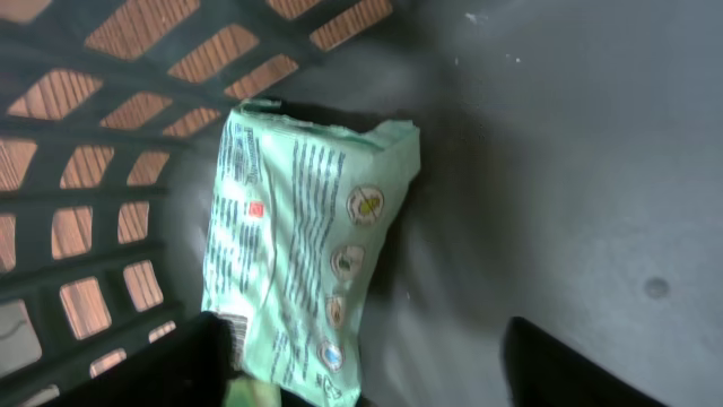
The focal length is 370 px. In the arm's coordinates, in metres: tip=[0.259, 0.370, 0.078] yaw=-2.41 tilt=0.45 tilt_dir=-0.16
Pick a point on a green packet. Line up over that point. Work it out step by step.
Green packet: at (310, 188)
Spot straight below the gripper: (399, 276)
Offset right in the picture: about -0.025 m
Offset up in the picture: about 0.037 m
Picture right, in the arm's axes = (cos(yaw), sin(yaw)) = (cos(-2.41), sin(-2.41)) = (-0.744, -0.668)
Picture up, in the arm's axes = (-sin(yaw), cos(yaw)) = (0.668, -0.744)
Move = offset right * picture right + offset up * picture up = -0.025 * (-0.744, -0.668) + 0.037 * (0.668, -0.744) = (0.043, -0.011) m
New position = tip + move = (0.259, 0.370) + (0.043, -0.011) = (0.302, 0.359) m
Distance to move = sqrt(0.043^2 + (-0.011)^2) = 0.044 m
Already lined up (within 0.02 m)? 0.044 >= 0.02, so no
